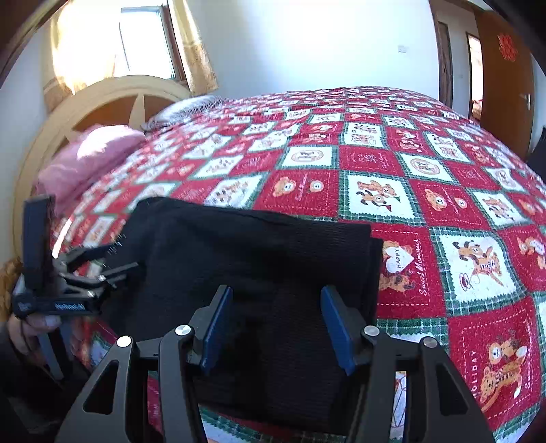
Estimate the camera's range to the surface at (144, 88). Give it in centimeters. 101.9
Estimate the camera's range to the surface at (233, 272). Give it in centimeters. 13.7
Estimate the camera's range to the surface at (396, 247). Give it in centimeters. 16.1
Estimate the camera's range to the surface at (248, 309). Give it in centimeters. 11.9
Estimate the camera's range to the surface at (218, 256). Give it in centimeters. 14.8
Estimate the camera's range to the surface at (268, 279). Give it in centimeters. 12.8
